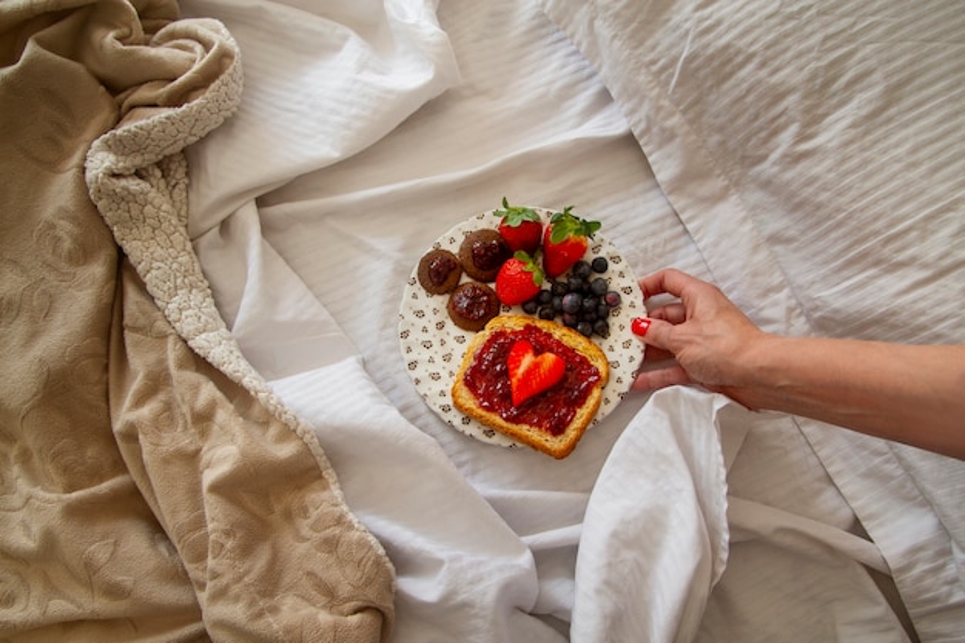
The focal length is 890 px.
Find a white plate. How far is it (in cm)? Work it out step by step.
Pixel: (449, 341)
Edges: (400, 344), (643, 313)
Apparent span = sqrt((643 - 400)**2 + (344 - 313)**2) = 245 px
Actual span ~ 20.9 cm
Distance from the camera = focal length * actual span / apparent span = 890 * 20.9 / 245 = 75.9 cm
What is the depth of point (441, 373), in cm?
75.0
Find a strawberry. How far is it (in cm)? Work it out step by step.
Pixel: (566, 241)
Edges: (548, 276), (578, 218)
Apparent span = sqrt((578 - 548)**2 + (276 - 218)**2) = 65 px
Actual span ~ 5.6 cm
Distance from the camera = focal length * actual span / apparent span = 890 * 5.6 / 65 = 76.7 cm
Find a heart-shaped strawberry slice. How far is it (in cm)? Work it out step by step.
Pixel: (532, 370)
Edges: (509, 381), (561, 358)
Apparent span = sqrt((561 - 509)**2 + (381 - 358)**2) = 57 px
Actual span ~ 4.6 cm
Distance from the camera = focal length * actual span / apparent span = 890 * 4.6 / 57 = 71.8 cm
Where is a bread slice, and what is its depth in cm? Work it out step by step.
Pixel: (554, 395)
Edges: (461, 364), (598, 403)
Apparent span = sqrt((598 - 461)**2 + (403 - 364)**2) = 142 px
Actual span ~ 11.6 cm
Distance from the camera = focal length * actual span / apparent span = 890 * 11.6 / 142 = 72.7 cm
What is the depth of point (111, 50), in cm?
73.8
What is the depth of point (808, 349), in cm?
66.9
